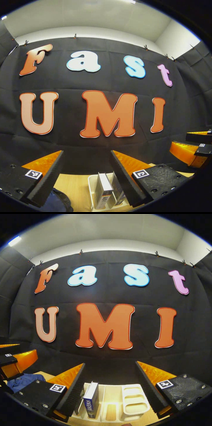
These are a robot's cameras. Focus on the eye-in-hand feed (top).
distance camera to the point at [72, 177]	47.3 centimeters.
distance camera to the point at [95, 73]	60.8 centimeters.
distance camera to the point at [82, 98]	56.0 centimeters.
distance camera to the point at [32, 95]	49.5 centimeters.
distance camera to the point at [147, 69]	72.6 centimeters.
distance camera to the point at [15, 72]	46.7 centimeters.
